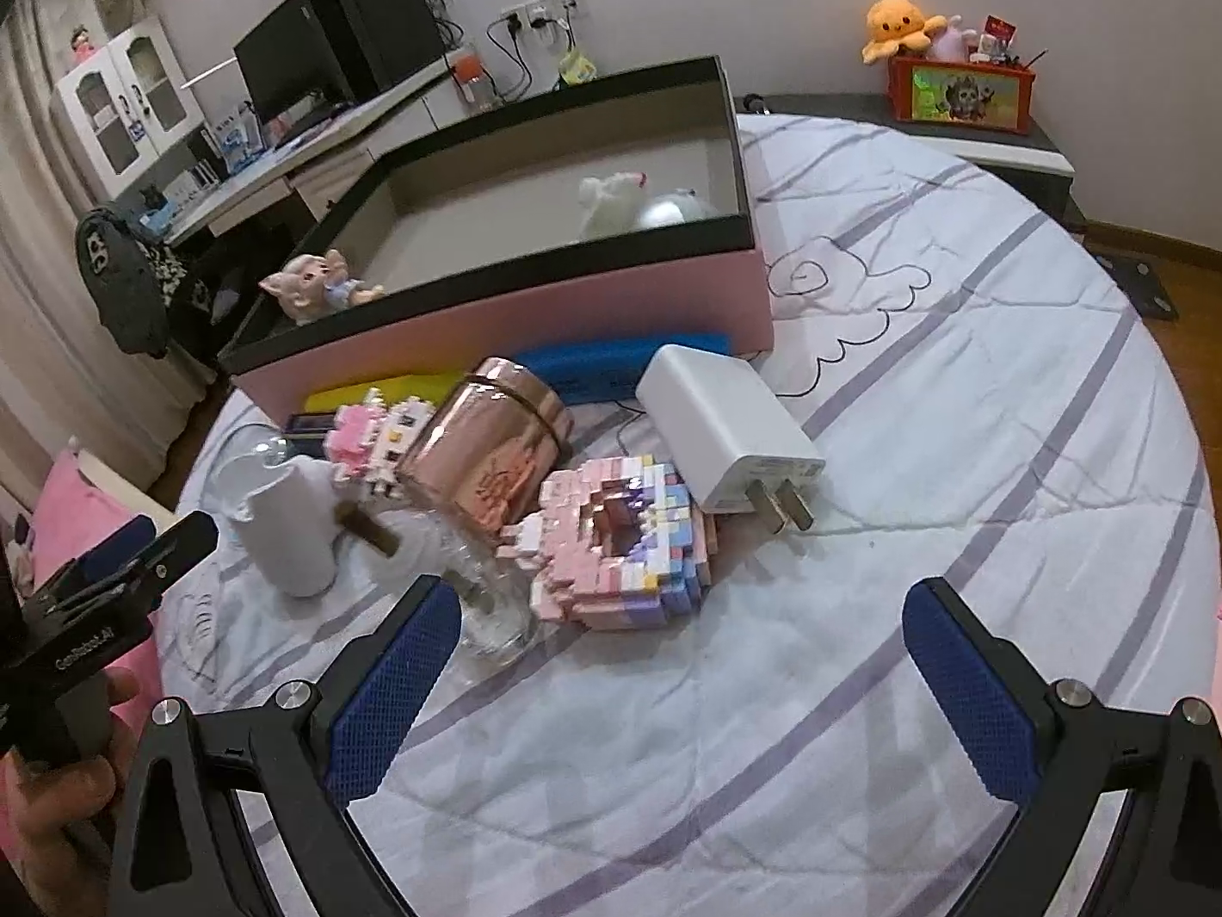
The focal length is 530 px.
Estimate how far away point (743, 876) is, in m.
0.098
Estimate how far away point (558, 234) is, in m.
0.287
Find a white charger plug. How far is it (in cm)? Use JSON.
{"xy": [738, 449], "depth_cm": 14.0}
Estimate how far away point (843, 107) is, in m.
1.045
